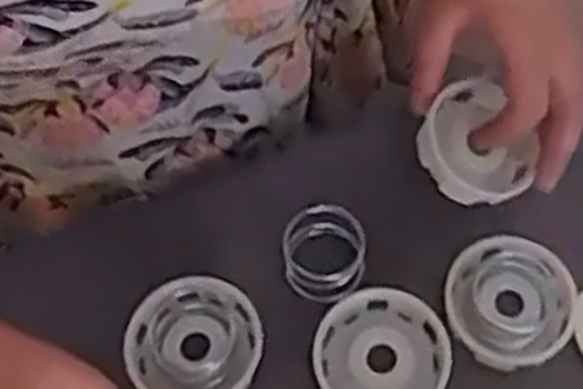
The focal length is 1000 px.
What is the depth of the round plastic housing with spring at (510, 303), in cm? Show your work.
Opposite edges: (508, 235), (508, 372)
Real size ≈ 6.5 cm
Apparent size = 372 - 235 = 137 px
Distance = focal length × real size / apparent size = 1000 × 6.5 / 137 = 47.4 cm
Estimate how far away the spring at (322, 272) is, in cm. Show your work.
Opposite edges: (323, 203), (323, 303)
Real size ≈ 4.9 cm
Apparent size = 303 - 203 = 100 px
Distance = focal length × real size / apparent size = 1000 × 4.9 / 100 = 49.0 cm
